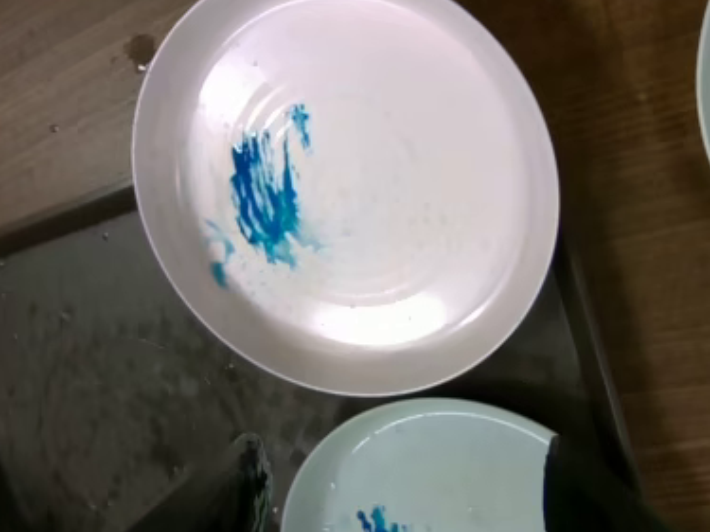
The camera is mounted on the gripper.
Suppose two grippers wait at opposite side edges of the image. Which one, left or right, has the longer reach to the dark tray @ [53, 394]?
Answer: Right
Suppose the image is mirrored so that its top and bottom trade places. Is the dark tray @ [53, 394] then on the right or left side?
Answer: Left
